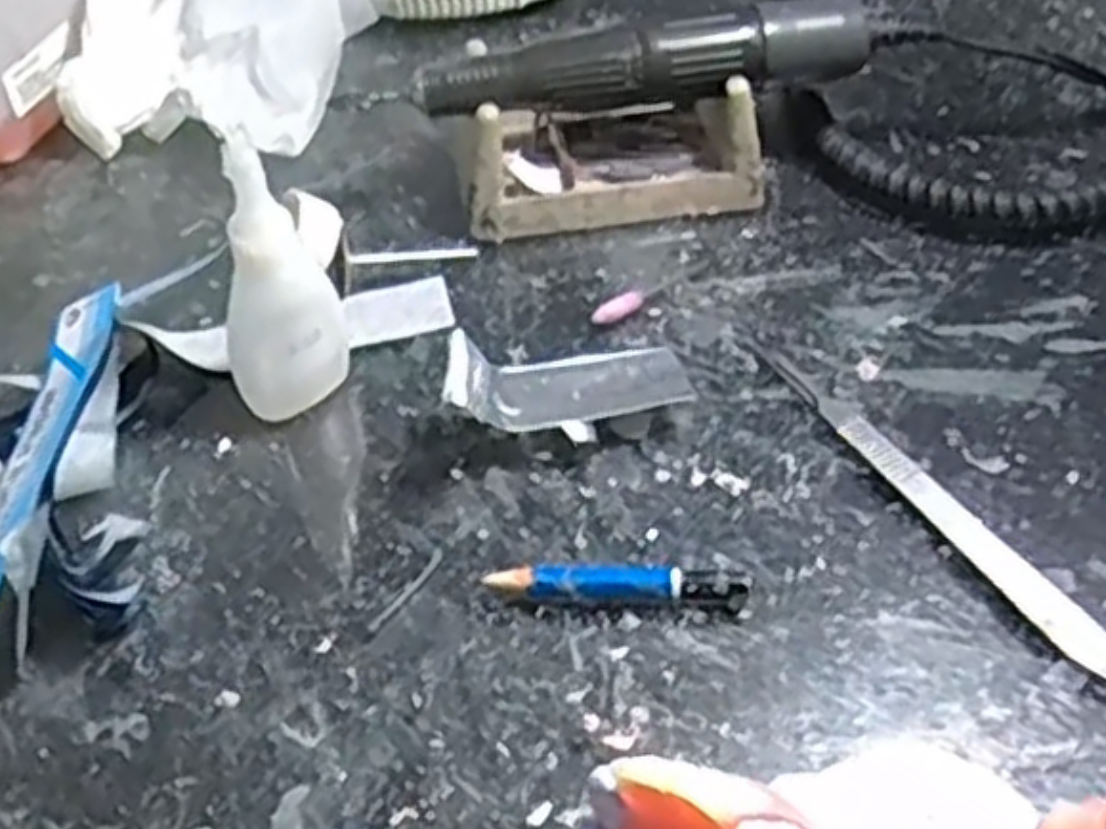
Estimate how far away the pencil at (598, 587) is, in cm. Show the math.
Opposite edges: (480, 580), (749, 592)
Real span across the view ≈ 6.7 cm
Span in pixels = √((749 - 480)² + (592 - 580)²) = 269 px
Focal length ≈ 1270 px
Depth = focal length × real span / span in pixels = 1270 × 6.7 / 269 = 31.6 cm
